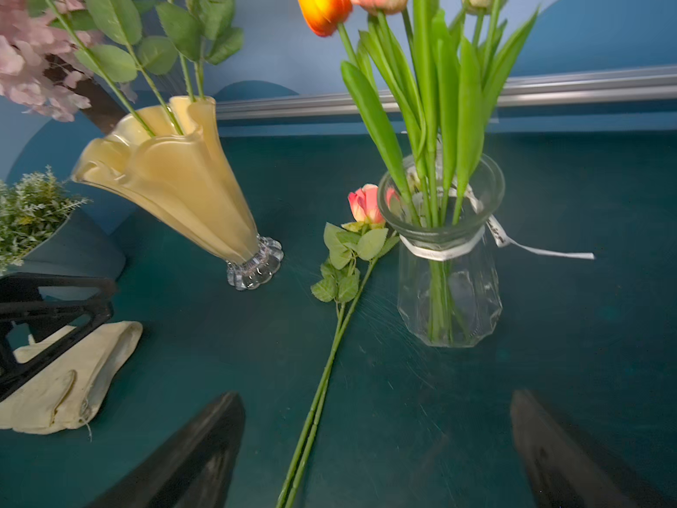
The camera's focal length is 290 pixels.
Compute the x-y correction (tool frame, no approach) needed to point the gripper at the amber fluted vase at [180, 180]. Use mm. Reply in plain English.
Aiming the tool tip at the amber fluted vase at [180, 180] without moving forward requires 203mm to the left and 10mm up.

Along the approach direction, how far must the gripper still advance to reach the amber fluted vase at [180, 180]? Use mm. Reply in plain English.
Only counting the approach direction, the amber fluted vase at [180, 180] is forward of the fingertip plane by 238mm.

